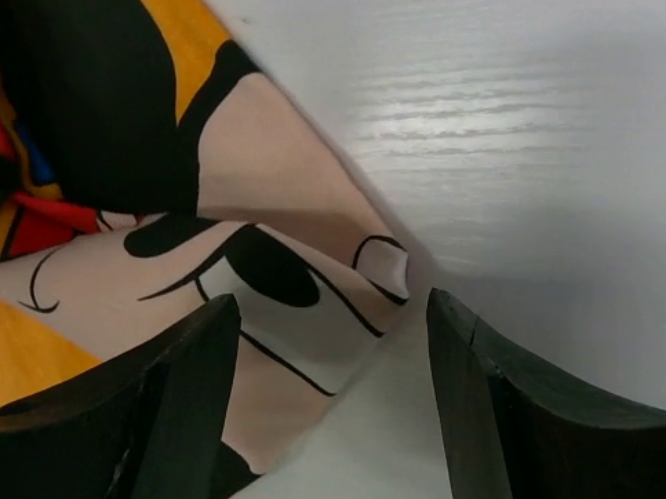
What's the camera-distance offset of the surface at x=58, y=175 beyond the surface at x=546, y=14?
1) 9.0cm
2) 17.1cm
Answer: 1
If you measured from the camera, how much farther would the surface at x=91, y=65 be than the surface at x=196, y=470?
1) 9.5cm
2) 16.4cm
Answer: 1
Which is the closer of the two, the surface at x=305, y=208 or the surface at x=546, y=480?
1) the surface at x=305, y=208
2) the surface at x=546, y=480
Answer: 2
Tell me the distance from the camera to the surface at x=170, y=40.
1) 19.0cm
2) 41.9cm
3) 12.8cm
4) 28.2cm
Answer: 1
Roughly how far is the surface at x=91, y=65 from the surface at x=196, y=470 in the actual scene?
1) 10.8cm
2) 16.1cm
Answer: 2
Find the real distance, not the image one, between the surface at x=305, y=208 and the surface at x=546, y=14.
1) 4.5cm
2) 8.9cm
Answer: 2
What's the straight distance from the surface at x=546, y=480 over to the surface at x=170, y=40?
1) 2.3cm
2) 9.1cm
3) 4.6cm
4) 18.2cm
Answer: 4
